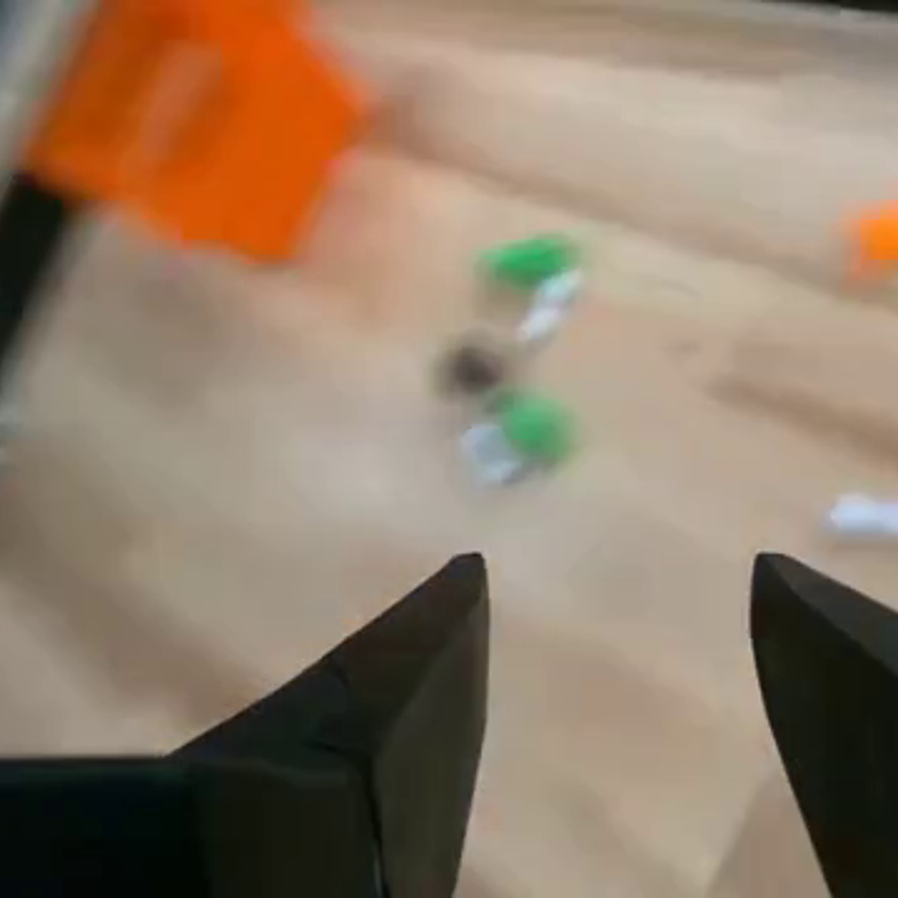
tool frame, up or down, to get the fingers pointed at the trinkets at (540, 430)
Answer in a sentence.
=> For pointing at the trinkets at (540, 430), the required vertical shift in the end effector's frame is down.
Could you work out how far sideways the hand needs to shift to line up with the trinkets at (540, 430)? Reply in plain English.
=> 1.7cm to the left to line up with the trinkets at (540, 430).
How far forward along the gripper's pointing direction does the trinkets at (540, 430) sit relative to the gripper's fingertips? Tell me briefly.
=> Something like 18.2cm.
